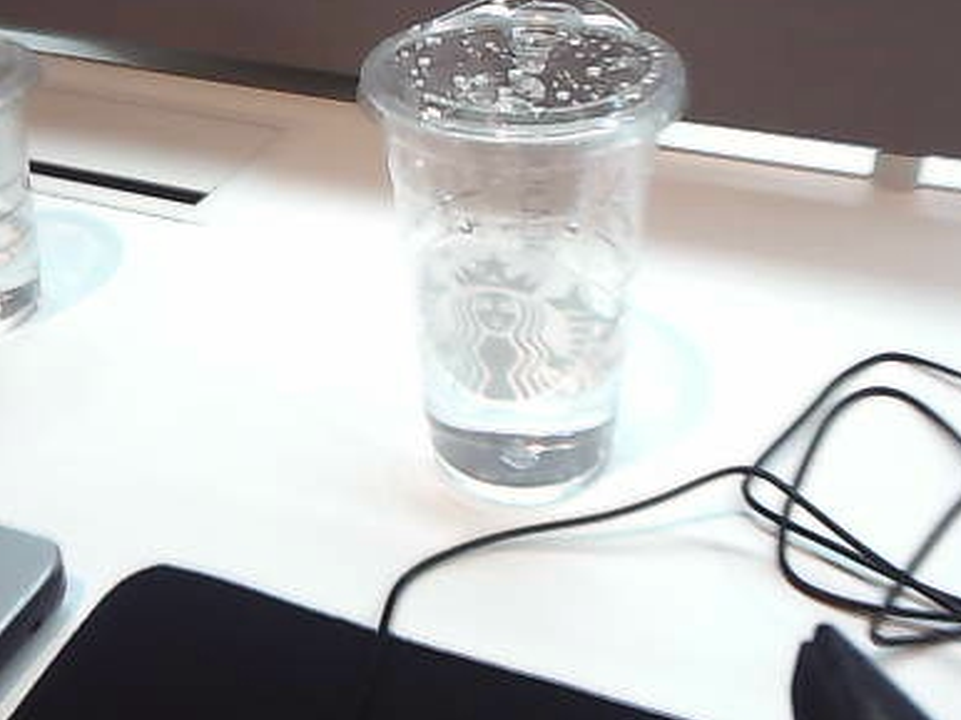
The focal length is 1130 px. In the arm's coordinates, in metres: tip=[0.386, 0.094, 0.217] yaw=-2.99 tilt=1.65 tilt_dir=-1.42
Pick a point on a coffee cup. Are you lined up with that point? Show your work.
Coffee cup: at (519, 240)
Where the gripper would land if lowered vertically: below the image
Gap right in the image ≈ 0.023 m
Gap up in the image ≈ 0.213 m
Image right, in the arm's axes = (cos(yaw), sin(yaw)) = (cos(-2.99), sin(-2.99)) = (-0.989, -0.151)
Image up, in the arm's axes = (-sin(yaw), cos(yaw)) = (0.151, -0.989)
Move = gap right · image right + gap up · image up = 0.023 · (-0.989, -0.151) + 0.213 · (0.151, -0.989) = (0.009, -0.214) m
New position = tip + move = (0.386, 0.094) + (0.009, -0.214) = (0.395, -0.120) m
Length of the move = √(0.009² + (-0.214)²) = 0.214 m
Lined up (within 0.02 m)? 0.214 ≥ 0.02, so no
